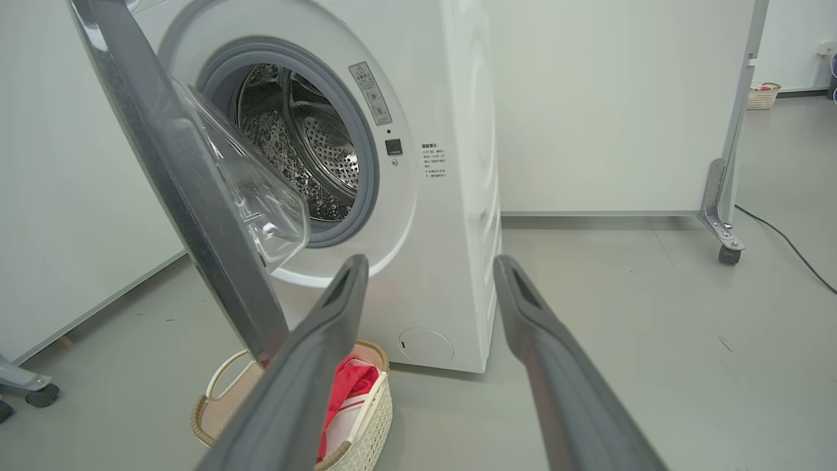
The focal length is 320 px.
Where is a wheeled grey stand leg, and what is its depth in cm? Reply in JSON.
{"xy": [710, 216], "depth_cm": 82.8}
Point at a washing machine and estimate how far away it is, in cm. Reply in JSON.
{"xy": [347, 82], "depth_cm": 39.6}
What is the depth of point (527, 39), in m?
0.761
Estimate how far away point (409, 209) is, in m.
0.457
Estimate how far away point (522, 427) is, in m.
0.503
